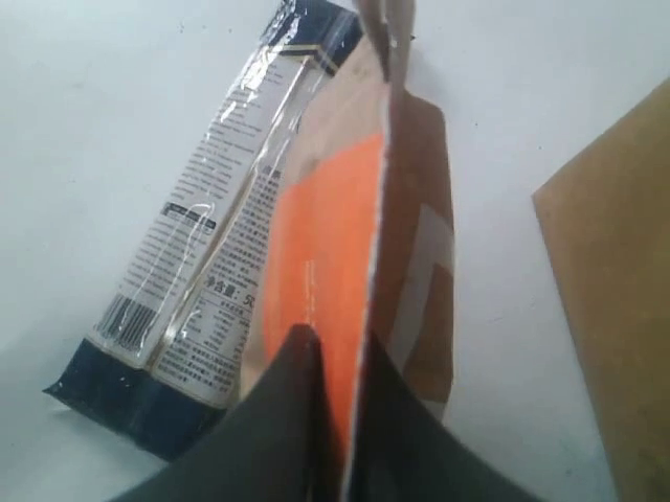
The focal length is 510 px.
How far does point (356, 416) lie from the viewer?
81mm

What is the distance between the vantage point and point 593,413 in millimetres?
271

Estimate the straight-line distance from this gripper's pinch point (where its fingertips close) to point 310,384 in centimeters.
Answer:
3.1

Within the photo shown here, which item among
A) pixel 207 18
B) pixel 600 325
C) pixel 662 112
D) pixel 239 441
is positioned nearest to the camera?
pixel 239 441

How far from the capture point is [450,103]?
1.072 ft

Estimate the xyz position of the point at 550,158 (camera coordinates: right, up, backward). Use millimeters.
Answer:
(130, 42, -312)

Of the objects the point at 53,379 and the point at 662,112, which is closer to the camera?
the point at 662,112

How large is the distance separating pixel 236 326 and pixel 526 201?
0.18m

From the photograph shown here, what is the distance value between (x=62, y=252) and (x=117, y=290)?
0.06 metres

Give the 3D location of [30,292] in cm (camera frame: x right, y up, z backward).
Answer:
(-18.2, -3.9, -31.4)

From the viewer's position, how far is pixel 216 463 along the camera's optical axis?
0.07 meters

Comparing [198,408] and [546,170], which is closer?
[198,408]

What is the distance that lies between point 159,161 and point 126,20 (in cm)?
11.4

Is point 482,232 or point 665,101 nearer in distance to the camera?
point 665,101

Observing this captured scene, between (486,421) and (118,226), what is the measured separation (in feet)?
0.79

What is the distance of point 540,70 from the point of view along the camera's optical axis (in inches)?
12.92

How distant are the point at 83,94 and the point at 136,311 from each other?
16.6 centimetres

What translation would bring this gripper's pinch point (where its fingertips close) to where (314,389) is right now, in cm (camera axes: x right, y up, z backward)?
(-0.3, 0.4, 3.0)

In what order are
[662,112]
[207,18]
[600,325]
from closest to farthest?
[662,112] → [600,325] → [207,18]

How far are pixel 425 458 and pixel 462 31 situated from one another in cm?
32.2

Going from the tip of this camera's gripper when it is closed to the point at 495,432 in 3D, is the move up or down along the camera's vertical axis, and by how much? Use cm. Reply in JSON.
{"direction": "down", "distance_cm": 7.5}

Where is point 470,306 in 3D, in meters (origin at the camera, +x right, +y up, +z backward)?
(0.077, -0.044, -0.291)

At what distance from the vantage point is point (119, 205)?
0.33 metres

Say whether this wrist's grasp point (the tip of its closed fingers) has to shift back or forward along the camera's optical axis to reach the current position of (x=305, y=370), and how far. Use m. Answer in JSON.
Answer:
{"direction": "back", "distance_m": 0.026}

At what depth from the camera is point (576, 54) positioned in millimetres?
329

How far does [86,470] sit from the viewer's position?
282 mm

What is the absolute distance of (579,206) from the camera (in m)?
0.25
